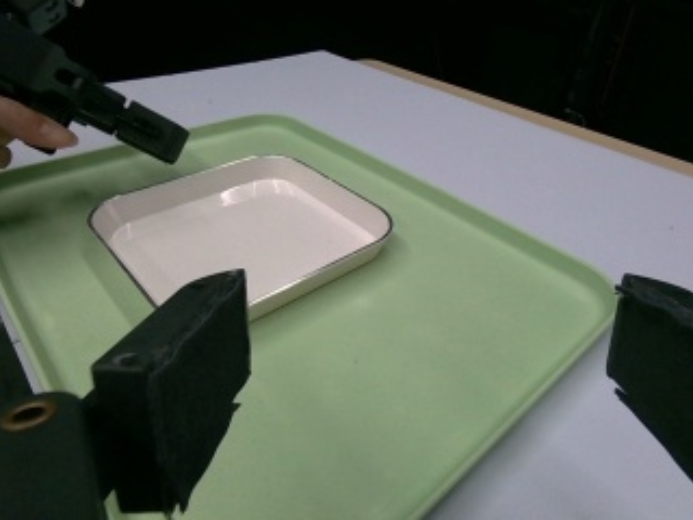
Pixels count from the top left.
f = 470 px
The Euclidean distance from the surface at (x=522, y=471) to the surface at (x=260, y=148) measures 34.7 centimetres.
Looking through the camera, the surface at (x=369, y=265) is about 29.7 centimetres away.
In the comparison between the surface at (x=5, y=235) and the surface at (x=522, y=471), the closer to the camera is the surface at (x=522, y=471).
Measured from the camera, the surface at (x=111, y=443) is 6.7 centimetres away.
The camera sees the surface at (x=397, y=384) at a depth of 22.3 centimetres.
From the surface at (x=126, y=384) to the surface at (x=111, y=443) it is 1.0 centimetres.
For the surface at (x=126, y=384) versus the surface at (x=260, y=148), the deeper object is the surface at (x=260, y=148).
